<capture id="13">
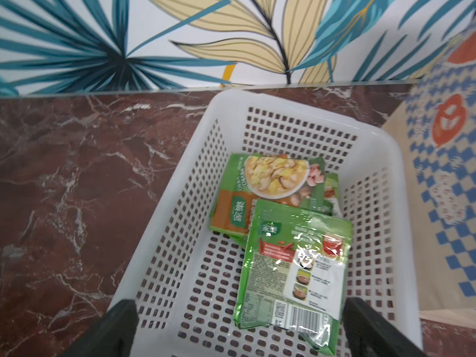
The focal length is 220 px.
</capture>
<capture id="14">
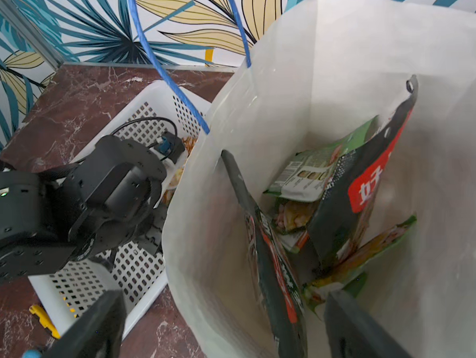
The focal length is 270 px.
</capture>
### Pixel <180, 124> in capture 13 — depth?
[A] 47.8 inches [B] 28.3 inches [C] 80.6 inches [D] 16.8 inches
D

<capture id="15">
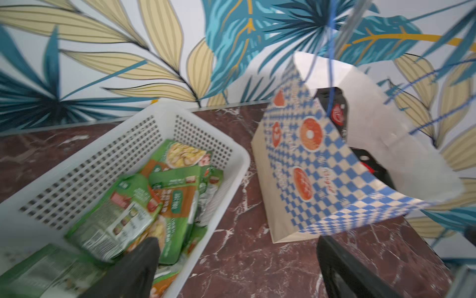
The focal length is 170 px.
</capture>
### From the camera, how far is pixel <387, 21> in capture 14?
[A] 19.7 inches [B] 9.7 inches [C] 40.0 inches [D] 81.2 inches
B

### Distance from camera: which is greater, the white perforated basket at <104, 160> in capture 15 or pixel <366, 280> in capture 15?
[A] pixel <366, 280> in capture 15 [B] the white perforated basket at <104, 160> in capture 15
B

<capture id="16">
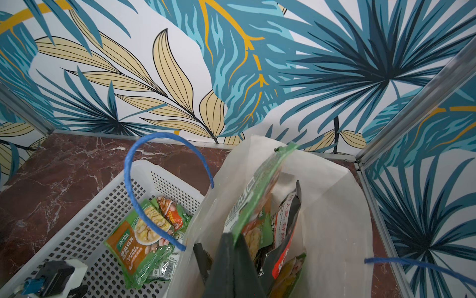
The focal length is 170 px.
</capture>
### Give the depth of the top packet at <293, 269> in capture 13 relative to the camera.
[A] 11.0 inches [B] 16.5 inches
A

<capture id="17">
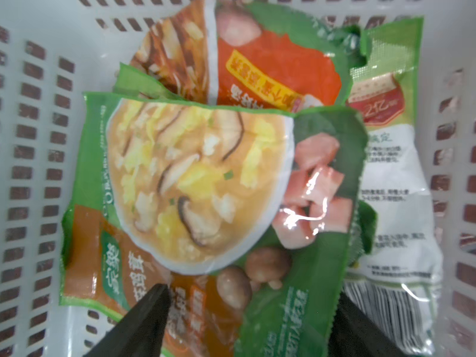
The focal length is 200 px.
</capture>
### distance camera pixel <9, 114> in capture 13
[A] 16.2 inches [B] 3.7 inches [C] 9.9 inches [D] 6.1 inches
A

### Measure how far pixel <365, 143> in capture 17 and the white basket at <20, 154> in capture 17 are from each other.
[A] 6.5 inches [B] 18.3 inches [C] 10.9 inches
A

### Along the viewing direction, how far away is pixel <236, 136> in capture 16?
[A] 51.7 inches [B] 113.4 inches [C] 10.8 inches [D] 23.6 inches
D

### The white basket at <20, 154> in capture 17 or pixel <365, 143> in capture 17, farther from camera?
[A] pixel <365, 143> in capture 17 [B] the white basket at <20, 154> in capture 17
B

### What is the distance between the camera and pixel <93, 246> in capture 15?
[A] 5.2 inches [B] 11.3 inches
B

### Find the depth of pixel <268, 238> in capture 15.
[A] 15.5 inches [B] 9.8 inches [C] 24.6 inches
A

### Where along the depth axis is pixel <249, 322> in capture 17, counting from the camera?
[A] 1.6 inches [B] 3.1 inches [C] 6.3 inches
B

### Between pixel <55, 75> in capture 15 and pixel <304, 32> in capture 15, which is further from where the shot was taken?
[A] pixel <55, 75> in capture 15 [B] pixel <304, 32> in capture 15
B

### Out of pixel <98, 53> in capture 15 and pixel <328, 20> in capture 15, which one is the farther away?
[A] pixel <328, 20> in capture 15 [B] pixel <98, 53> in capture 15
A

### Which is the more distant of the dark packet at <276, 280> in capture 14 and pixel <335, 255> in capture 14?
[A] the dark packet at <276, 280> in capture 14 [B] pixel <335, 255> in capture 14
B

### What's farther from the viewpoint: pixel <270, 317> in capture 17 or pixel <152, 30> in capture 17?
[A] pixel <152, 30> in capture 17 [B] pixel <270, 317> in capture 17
A

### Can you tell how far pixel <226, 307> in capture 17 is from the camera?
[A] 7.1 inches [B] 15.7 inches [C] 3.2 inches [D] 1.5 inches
C

